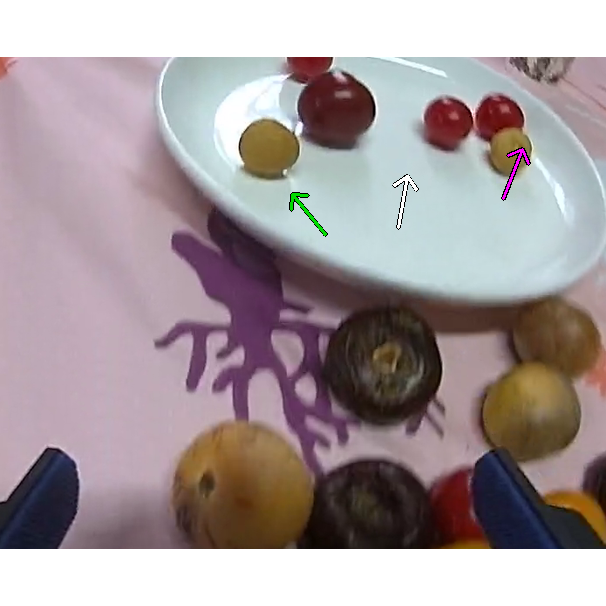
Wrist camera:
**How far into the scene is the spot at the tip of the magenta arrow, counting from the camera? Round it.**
29 cm.

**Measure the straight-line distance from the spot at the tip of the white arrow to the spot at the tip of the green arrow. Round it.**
7 cm.

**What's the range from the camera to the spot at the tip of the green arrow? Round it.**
25 cm.

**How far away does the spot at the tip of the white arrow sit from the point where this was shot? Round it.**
28 cm.

